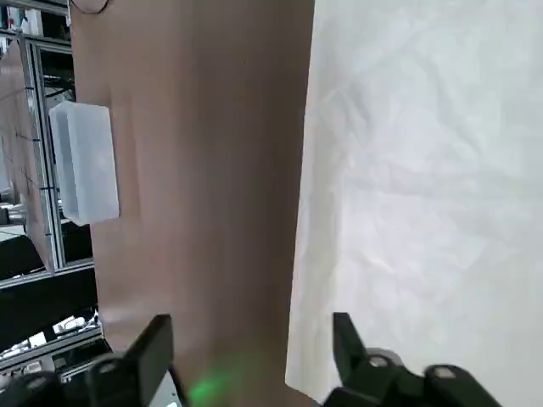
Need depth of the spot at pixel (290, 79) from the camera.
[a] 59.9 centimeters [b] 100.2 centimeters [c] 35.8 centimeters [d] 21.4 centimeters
c
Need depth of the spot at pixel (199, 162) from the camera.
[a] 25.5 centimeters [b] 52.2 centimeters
b
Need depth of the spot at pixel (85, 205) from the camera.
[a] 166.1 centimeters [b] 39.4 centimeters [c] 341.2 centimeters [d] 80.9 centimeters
d
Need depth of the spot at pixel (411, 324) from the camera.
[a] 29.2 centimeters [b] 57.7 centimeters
a
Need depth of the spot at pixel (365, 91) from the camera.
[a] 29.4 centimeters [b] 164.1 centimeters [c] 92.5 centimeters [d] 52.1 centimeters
a
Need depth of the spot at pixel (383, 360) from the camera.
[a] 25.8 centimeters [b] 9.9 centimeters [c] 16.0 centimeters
b
